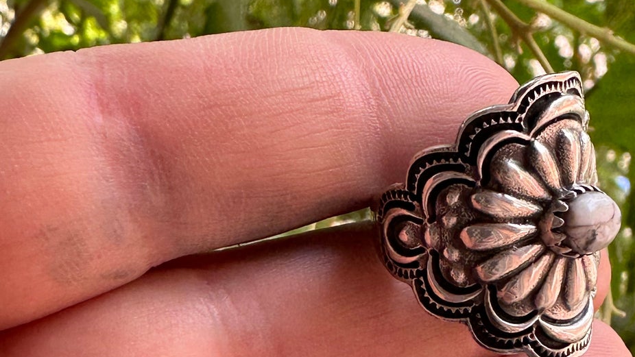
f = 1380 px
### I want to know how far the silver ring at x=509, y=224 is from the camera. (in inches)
5.3 inches.

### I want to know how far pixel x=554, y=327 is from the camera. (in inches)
5.5 inches.

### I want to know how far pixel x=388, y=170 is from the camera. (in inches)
5.6 inches.

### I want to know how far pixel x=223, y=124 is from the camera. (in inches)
5.2 inches.

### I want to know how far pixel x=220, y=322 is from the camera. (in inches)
5.5 inches.

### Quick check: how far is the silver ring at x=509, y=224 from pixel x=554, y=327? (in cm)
1.2 centimeters.

